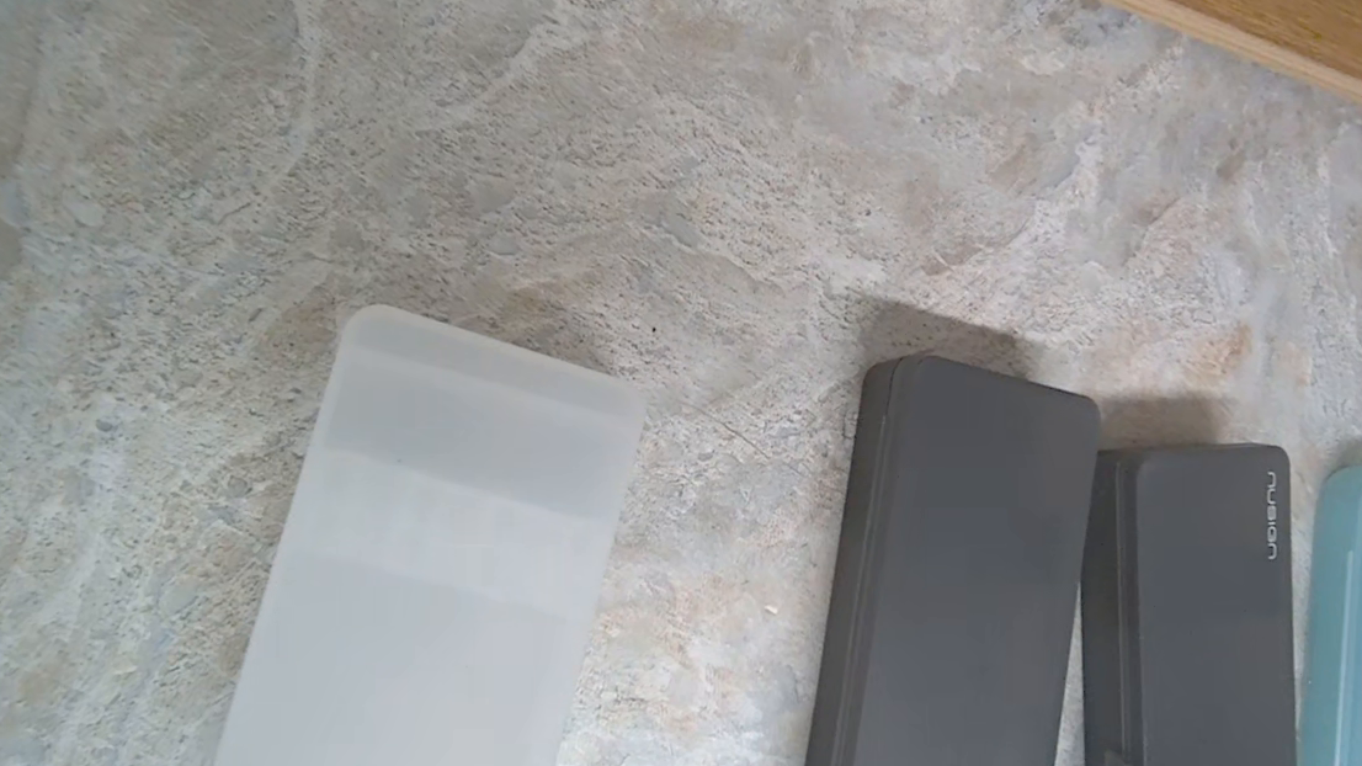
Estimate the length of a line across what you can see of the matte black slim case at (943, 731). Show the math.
Real size ≈ 7.1 cm
Edge pixels: (813, 712), (1054, 748)
Apparent size = √((1054 − 813)² + (748 − 712)²) = 244 px
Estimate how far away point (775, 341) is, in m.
0.230
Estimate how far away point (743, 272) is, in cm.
22.7
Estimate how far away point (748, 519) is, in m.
0.227
